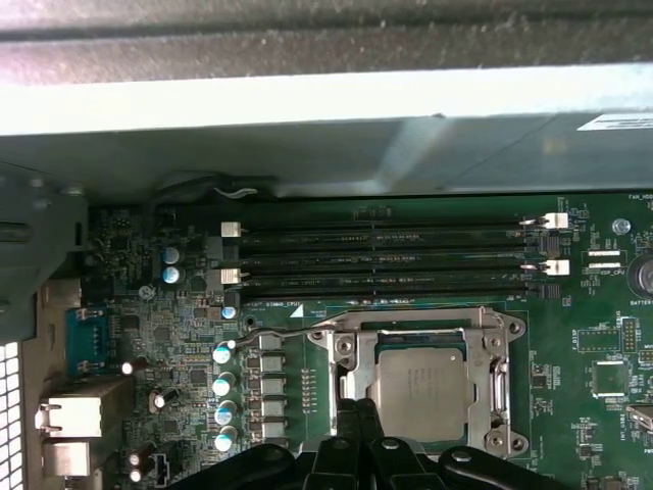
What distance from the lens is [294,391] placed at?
19.3 centimetres

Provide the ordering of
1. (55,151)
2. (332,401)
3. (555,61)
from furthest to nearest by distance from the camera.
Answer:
1. (332,401)
2. (55,151)
3. (555,61)

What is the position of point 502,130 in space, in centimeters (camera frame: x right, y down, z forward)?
(4.2, -2.8, 9.5)

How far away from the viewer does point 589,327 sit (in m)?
0.19

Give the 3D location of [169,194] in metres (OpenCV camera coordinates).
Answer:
(-0.058, -0.021, 0.151)

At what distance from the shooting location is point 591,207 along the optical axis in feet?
0.63

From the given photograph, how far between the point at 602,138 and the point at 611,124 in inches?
0.52

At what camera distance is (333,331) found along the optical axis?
188 millimetres

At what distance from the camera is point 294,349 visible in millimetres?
193

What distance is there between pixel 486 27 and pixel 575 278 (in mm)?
184

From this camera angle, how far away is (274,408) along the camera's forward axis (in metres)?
0.19

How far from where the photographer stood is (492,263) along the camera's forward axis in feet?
0.62

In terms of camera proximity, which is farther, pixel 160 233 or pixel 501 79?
pixel 160 233

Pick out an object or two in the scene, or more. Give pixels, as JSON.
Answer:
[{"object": "thin wire locking lever", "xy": [290, 333]}, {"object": "case wall", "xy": [306, 127]}]

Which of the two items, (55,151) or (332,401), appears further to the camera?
(332,401)

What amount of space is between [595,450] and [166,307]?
0.712 feet

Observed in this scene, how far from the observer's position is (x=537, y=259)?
0.18 m

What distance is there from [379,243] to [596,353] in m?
0.12
